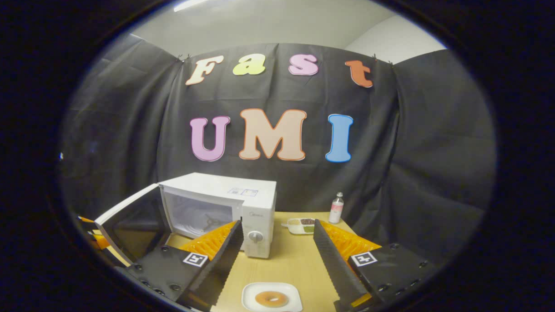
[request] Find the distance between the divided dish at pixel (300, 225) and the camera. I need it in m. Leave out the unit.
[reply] 0.596
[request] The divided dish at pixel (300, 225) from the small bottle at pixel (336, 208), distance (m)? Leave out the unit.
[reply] 0.199
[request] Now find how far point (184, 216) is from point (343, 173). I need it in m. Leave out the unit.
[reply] 0.837
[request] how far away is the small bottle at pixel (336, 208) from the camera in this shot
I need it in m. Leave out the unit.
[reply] 0.633
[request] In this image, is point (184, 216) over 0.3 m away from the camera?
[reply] Yes.
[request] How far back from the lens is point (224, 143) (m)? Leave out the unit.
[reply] 0.796
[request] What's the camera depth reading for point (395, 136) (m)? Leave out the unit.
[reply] 0.715
